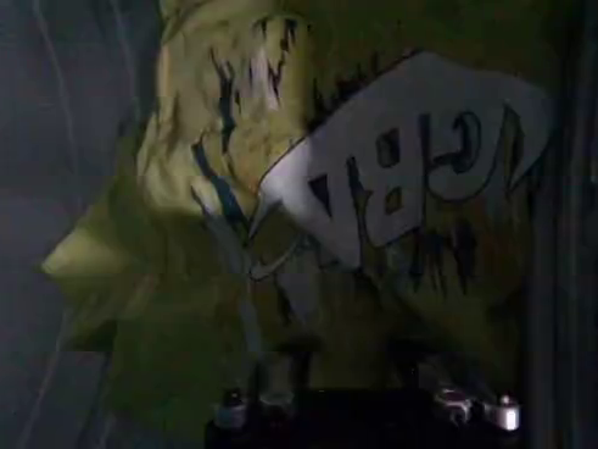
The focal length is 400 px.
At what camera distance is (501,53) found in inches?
6.18

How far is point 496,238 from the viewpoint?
0.512 ft

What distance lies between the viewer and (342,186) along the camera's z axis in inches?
6.72

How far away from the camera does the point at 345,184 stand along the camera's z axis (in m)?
0.171

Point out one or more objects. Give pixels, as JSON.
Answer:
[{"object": "clothes", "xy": [196, 159]}, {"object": "drum wall", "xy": [12, 220]}]

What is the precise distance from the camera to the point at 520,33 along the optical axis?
0.155m

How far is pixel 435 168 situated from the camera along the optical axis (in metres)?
0.163
